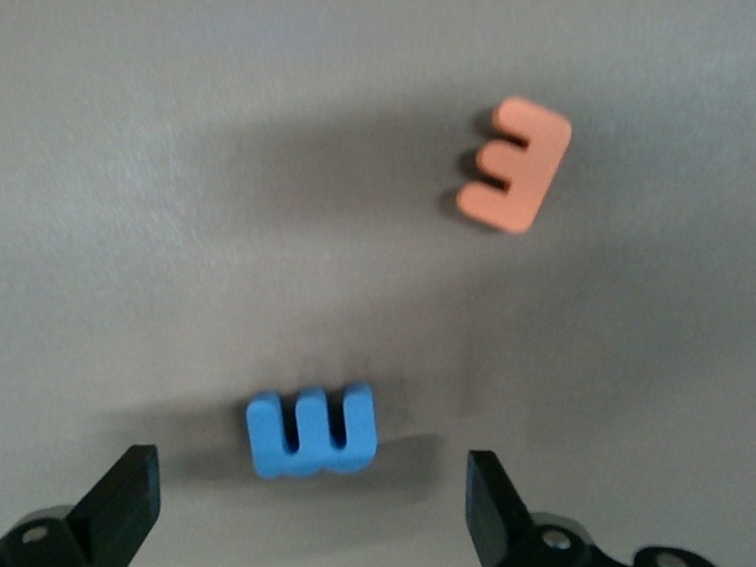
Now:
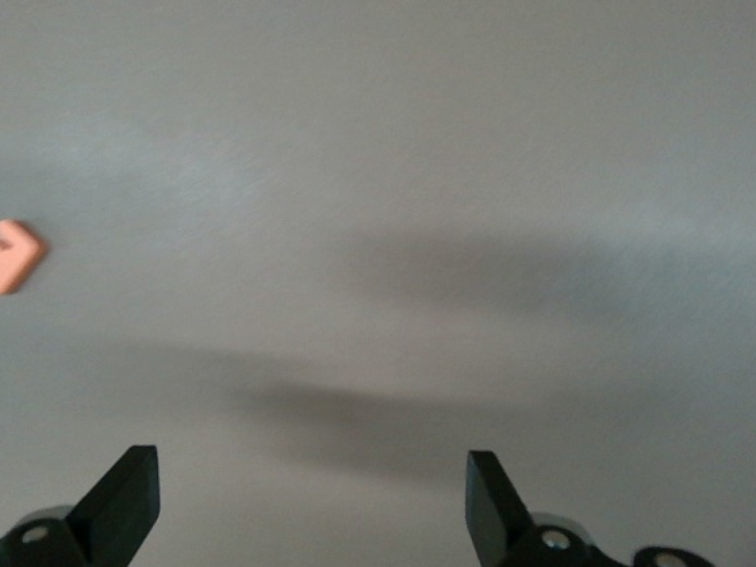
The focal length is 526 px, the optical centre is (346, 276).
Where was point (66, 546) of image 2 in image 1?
on the gripper
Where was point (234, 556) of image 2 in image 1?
out of view
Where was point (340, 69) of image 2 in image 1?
out of view
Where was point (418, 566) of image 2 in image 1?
out of view
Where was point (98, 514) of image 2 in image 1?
on the gripper
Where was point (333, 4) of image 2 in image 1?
out of view
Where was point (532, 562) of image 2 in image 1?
on the gripper
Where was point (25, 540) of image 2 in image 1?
on the gripper
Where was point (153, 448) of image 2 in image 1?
on the gripper
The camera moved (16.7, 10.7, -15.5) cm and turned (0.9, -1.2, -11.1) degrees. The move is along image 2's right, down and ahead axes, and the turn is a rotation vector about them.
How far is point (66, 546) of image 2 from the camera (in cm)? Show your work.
Same point in image 1: it moves with the camera, so can't triangulate
Depth ~ 10.1 cm
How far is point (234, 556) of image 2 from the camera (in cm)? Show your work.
Same point in image 1: out of view, so can't triangulate
Depth ~ 24.0 cm
